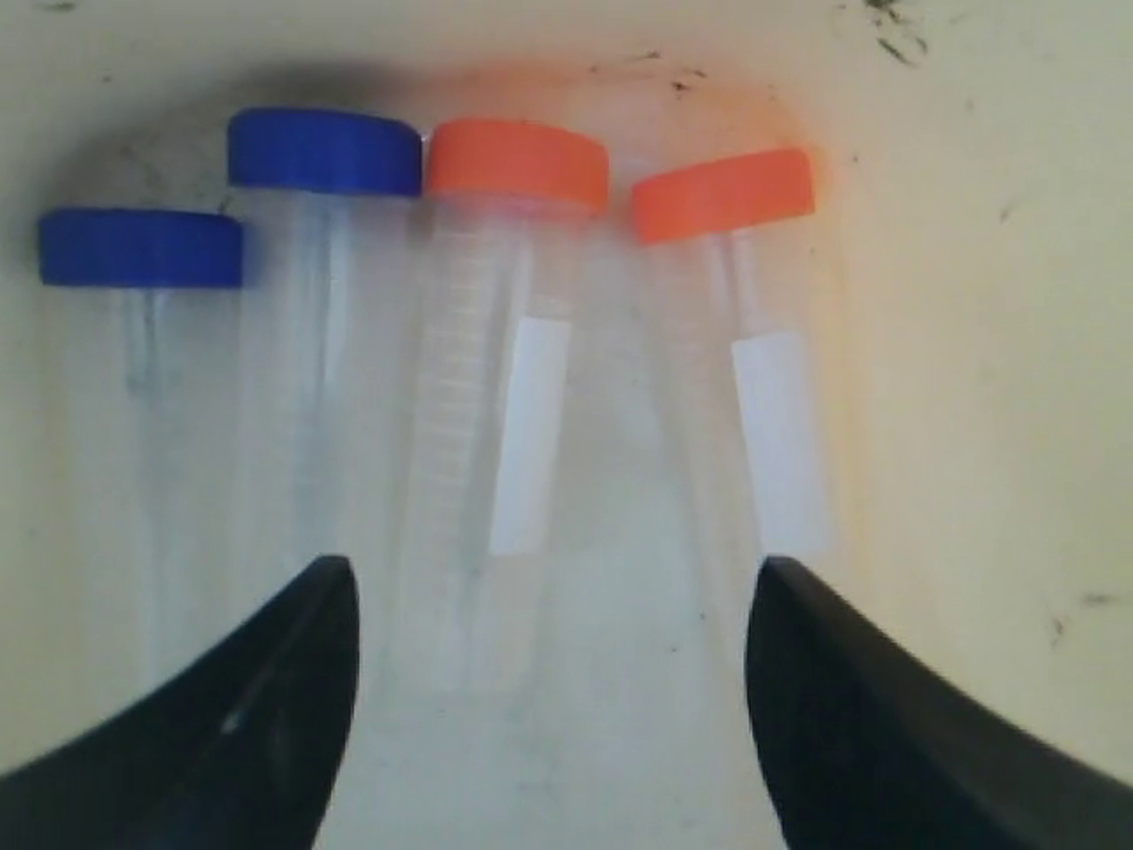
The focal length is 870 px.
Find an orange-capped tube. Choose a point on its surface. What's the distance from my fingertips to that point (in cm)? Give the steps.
Where the fingertips would meet: at (560, 618), depth ≈ 12.0 cm
Orange-capped tube: at (517, 190), depth ≈ 15.9 cm
Ahead = object depth - fingertip depth = 15.9 - 12.0 = 3.9 cm
Right of the fingertips ≈ -0.8 cm
Down from the fingertips ≈ -6.8 cm
Total distance = √(ahead² + right² + down²) = √(3.9² + (-0.8)² + (-6.8)²) = 7.9 cm
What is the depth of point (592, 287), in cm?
18.4
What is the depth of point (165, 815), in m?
0.062
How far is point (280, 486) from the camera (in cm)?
18.2
